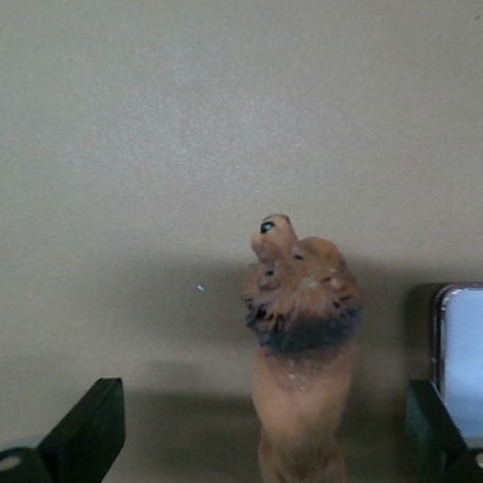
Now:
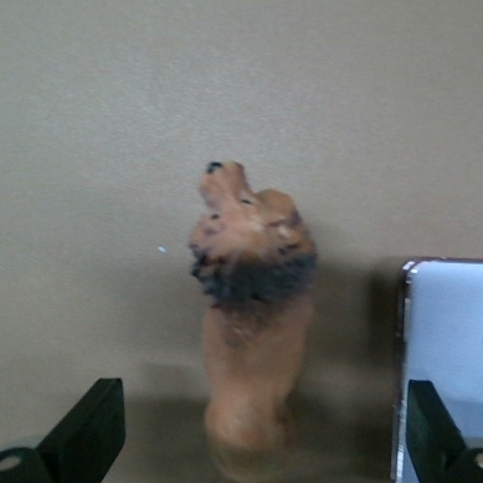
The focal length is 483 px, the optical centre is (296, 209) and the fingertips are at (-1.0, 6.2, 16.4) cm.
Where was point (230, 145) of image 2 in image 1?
[262, 184]
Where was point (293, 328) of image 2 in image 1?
[344, 370]
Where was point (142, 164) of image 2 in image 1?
[177, 206]
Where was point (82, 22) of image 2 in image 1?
[112, 71]
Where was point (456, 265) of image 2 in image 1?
out of view
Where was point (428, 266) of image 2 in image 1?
[462, 294]
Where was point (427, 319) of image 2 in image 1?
[463, 346]
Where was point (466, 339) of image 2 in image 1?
out of view
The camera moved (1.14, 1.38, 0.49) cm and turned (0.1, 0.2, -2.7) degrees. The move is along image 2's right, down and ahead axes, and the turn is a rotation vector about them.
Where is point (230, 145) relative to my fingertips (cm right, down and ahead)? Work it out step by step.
Match in image 1: (262, 184)
Lens distortion: small
Without the rotation = (262, 184) rotated by (-0.1, -0.2, 2.7) degrees = (262, 183)
Disparity in y = 183 − 145 = 38 px
Pixels from centre = 183 − 209 = -26 px
Depth = (focal length × move down − pixels from centre × move ahead) ÷ disparity = (483 × 1.38 − (-26) × 0.49) ÷ 38 = (666.54 − (-12.74)) ÷ 38 = 679.28 ÷ 38 = 17.9 cm
Right of the camera = (x − centre x) × depth ÷ focal length = (230 − 296) × 17.9 ÷ 483 = -2.4 cm
Down from the camera = (y − centre y) × depth ÷ focal length = (145 − 209) × 17.9 ÷ 483 = -2.4 cm
Offset = (right, down, depth) − fingertips = (-2.4, -2.4, 17.9) − (-1.0, 6.2, 16.4) = (-1.4, -8.6, 1.5) cm
If I closed now, would that point be between the fingertips? no
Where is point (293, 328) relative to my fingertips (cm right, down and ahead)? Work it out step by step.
Match in image 1: (344, 370)
Lens distortion: small
Without the rotation = (344, 370) rotated by (-0.1, -0.2, 2.7) degrees = (335, 373)
Disparity in y = 373 − 328 = 45 px
Pixels from centre = 373 − 209 = 164 px
Depth = (focal length × move down − pixels from centre × move ahead) ÷ disparity = (483 × 1.38 − 164 × 0.49) ÷ 45 = (666.54 − 80.36) ÷ 45 = 586.18 ÷ 45 = 13.0 cm
Right of the camera = (x − centre x) × depth ÷ focal length = (293 − 296) × 13.0 ÷ 483 = -0.1 cm
Down from the camera = (y − centre y) × depth ÷ focal length = (328 − 209) × 13.0 ÷ 483 = 3.2 cm
Offset = (right, down, depth) − fingertips = (-0.1, 3.2, 13.0) − (-1.0, 6.2, 16.4) = (0.9, -3.0, -3.4) cm
If I closed now, would that point be between the fingertips? no
